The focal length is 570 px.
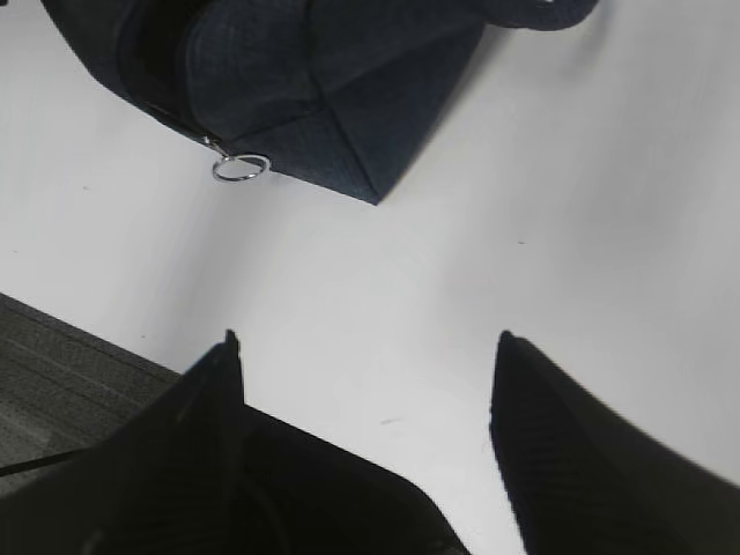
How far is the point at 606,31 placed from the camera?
319 mm

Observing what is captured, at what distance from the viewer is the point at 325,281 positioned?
1.106 ft

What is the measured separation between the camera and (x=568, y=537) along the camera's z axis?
8.3 cm

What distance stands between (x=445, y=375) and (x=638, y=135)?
0.17 metres

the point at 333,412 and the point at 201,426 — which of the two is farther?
the point at 333,412

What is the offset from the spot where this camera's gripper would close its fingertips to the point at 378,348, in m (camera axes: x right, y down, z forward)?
(0.004, 0.027, 0.201)

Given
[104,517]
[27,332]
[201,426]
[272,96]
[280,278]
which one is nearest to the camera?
[104,517]

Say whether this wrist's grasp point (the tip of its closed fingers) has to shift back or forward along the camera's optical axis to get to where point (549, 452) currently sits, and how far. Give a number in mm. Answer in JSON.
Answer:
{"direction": "back", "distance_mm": 31}

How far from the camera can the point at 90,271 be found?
0.38 metres

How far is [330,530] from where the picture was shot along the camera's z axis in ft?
1.00

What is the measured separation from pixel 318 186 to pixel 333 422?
5.50 inches

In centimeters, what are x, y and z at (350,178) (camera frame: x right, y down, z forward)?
(-1.2, -4.2, 30.7)

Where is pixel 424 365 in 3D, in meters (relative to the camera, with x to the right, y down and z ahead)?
(0.029, 0.061, 0.314)

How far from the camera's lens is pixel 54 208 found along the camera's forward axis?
1.296ft

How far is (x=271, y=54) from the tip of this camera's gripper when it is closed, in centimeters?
13.1

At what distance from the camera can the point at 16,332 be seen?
4.464ft

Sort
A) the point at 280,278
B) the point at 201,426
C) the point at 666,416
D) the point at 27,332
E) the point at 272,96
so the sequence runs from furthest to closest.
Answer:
the point at 27,332 > the point at 280,278 > the point at 666,416 > the point at 272,96 > the point at 201,426

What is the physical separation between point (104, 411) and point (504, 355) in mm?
1353

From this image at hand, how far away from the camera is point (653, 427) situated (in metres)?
0.28

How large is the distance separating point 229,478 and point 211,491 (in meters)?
0.01

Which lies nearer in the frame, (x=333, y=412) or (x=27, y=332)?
(x=333, y=412)

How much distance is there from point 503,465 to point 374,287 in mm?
218

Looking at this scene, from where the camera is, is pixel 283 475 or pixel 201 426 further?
pixel 283 475

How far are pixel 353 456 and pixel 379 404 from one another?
32 mm

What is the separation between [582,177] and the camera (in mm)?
309

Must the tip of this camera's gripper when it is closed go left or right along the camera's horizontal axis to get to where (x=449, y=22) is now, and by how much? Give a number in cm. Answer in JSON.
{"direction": "right", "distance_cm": 3.1}

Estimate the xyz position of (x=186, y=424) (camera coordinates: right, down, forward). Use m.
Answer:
(-0.028, 0.026, 0.086)
